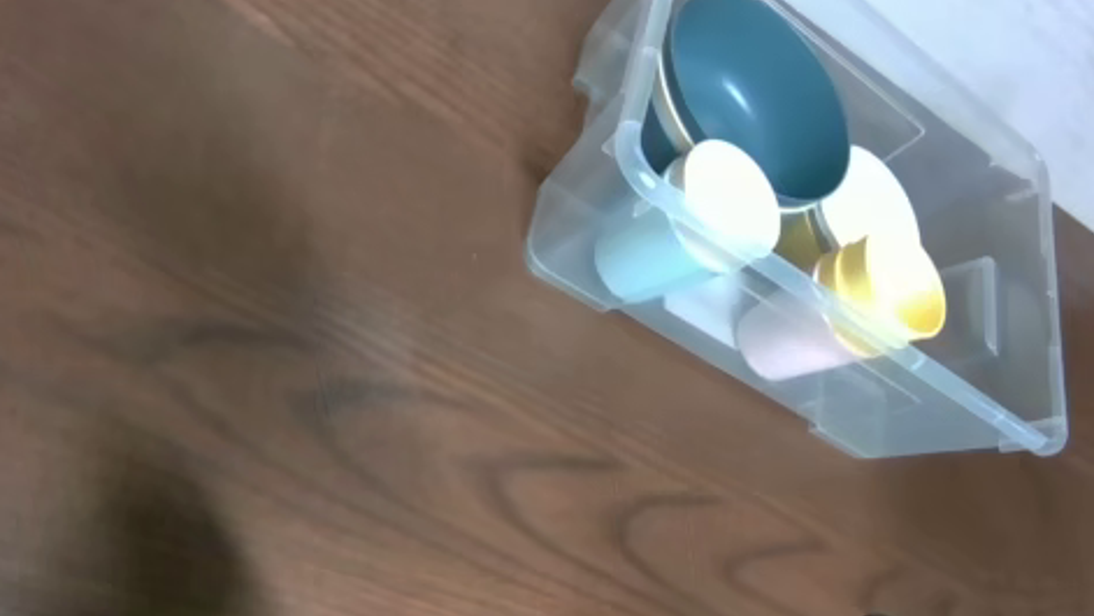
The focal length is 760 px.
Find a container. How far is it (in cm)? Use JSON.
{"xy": [960, 391], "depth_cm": 47.1}
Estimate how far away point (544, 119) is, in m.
0.55
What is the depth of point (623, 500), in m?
0.49
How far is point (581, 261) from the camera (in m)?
0.48
